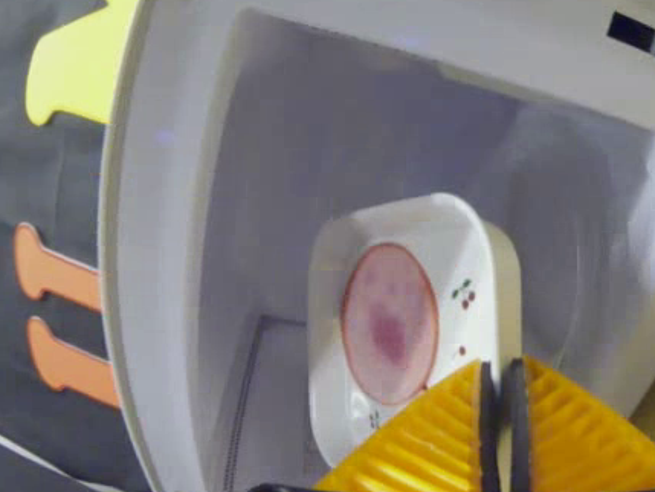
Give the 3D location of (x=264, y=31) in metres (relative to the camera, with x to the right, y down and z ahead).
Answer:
(-0.023, -0.072, 0.136)

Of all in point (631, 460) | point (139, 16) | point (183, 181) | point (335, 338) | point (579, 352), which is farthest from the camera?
point (335, 338)

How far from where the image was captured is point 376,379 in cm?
22.3

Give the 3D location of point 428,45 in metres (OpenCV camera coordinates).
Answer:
(0.027, -0.067, 0.129)

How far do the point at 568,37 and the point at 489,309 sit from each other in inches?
4.05

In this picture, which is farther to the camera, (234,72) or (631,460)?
(234,72)

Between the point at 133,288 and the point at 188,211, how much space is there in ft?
0.136

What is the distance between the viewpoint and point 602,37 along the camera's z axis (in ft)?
0.399

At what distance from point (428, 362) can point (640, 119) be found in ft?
0.436

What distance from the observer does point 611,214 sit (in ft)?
0.667

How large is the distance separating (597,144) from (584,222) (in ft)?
0.161

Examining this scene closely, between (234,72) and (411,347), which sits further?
(411,347)

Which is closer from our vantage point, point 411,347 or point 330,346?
point 411,347

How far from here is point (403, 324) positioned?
0.676ft

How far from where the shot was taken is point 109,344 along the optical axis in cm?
17.6

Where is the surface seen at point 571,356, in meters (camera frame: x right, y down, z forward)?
(0.118, 0.068, 0.219)

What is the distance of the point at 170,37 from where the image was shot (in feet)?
0.413

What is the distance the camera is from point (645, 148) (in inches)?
7.13

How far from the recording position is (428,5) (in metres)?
0.121

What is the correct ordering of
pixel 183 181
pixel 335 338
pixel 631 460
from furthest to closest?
1. pixel 335 338
2. pixel 183 181
3. pixel 631 460

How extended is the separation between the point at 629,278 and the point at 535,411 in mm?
115

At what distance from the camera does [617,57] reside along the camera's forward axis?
4.90 inches

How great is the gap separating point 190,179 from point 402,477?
11.1 cm
